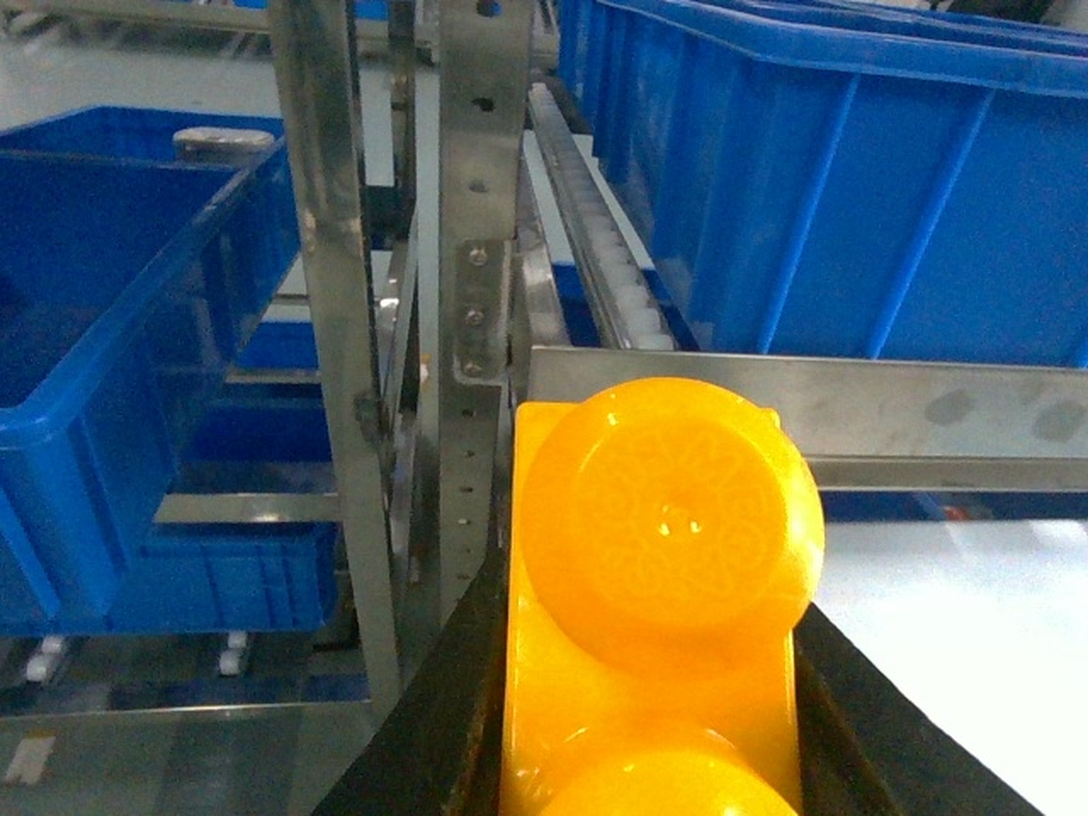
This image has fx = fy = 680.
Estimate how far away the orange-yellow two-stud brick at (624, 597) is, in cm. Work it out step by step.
Real size ~ 3.1 cm
Opposite edges: (508, 593), (807, 605)
Size in the image = sqrt((807 - 508)**2 + (605 - 593)**2) = 299 px
Distance from the camera = focal length * real size / size in the image = 680 * 3.1 / 299 = 7.1 cm
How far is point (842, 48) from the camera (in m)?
0.282
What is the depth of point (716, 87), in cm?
36.4
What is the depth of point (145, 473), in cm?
48.6
